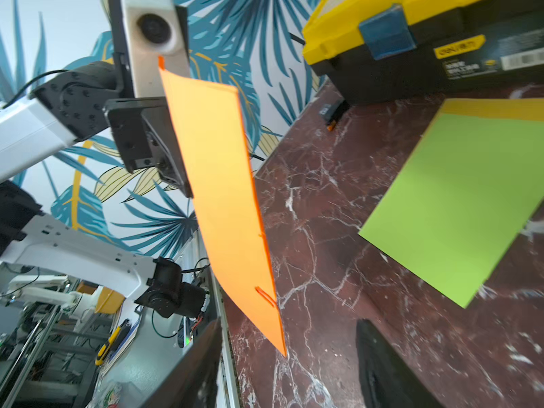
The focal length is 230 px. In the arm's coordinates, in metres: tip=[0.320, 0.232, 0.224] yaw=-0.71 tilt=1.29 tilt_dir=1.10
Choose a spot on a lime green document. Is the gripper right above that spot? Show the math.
Lime green document: at (472, 204)
Where the gripper would land: (428, 385)
Offset right in the image ≈ 0.107 m
Offset up in the image ≈ 0.150 m
Image right, in the arm's axes = (cos(yaw), sin(yaw)) = (cos(-0.71), sin(-0.71)) = (0.758, -0.652)
Image up, in the arm's axes = (-sin(yaw), cos(yaw)) = (0.652, 0.758)
Move = offset right · image right + offset up · image up = 0.107 · (0.758, -0.652) + 0.150 · (0.652, 0.758) = (0.179, 0.044) m
Target = tip + move = (0.320, 0.232) + (0.179, 0.044) = (0.499, 0.276) m
Length of the move = √(0.179² + 0.044²) = 0.184 m
Lined up (within 0.02 m)? 0.184 ≥ 0.02, so no
